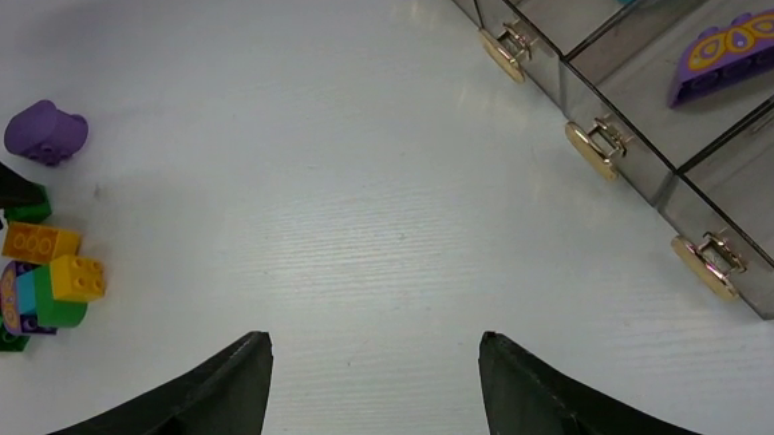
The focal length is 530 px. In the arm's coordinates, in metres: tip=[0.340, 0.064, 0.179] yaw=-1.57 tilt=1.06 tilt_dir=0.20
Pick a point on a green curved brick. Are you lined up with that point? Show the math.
Green curved brick: at (54, 312)
Going straight down, the gripper lands at: (480, 353)
Offset right in the image: about -0.322 m
Offset up in the image: about 0.032 m
Image right, in the arm's axes = (cos(yaw), sin(yaw)) = (cos(-1.57), sin(-1.57)) = (0.001, -1.000)
Image up, in the arm's axes = (-sin(yaw), cos(yaw)) = (1.000, 0.001)
Move = offset right * image right + offset up * image up = -0.322 * (0.001, -1.000) + 0.032 * (1.000, 0.001) = (0.032, 0.322) m
Goal = tip + move = (0.340, 0.064) + (0.032, 0.322) = (0.372, 0.386) m
Length of the move = sqrt(0.032^2 + 0.322^2) = 0.324 m
Lined up (within 0.02 m)? 0.324 >= 0.02, so no
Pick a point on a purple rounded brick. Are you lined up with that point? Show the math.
Purple rounded brick: at (43, 134)
Going straight down, the gripper lands at: (480, 353)
Offset right in the image: about -0.350 m
Offset up in the image: about 0.182 m
Image right, in the arm's axes = (cos(yaw), sin(yaw)) = (cos(-1.57), sin(-1.57)) = (0.001, -1.000)
Image up, in the arm's axes = (-sin(yaw), cos(yaw)) = (1.000, 0.001)
Move = offset right * image right + offset up * image up = -0.350 * (0.001, -1.000) + 0.182 * (1.000, 0.001) = (0.182, 0.350) m
Goal = tip + move = (0.340, 0.064) + (0.182, 0.350) = (0.522, 0.414) m
Length of the move = sqrt(0.182^2 + 0.350^2) = 0.394 m
Lined up (within 0.02 m)? 0.394 >= 0.02, so no
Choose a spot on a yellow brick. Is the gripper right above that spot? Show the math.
Yellow brick: at (75, 275)
Going straight down, the gripper lands at: (480, 353)
Offset right in the image: about -0.306 m
Offset up in the image: about 0.061 m
Image right, in the arm's axes = (cos(yaw), sin(yaw)) = (cos(-1.57), sin(-1.57)) = (0.001, -1.000)
Image up, in the arm's axes = (-sin(yaw), cos(yaw)) = (1.000, 0.001)
Move = offset right * image right + offset up * image up = -0.306 * (0.001, -1.000) + 0.061 * (1.000, 0.001) = (0.061, 0.306) m
Goal = tip + move = (0.340, 0.064) + (0.061, 0.306) = (0.401, 0.370) m
Length of the move = sqrt(0.061^2 + 0.306^2) = 0.312 m
Lined up (within 0.02 m)? 0.312 >= 0.02, so no
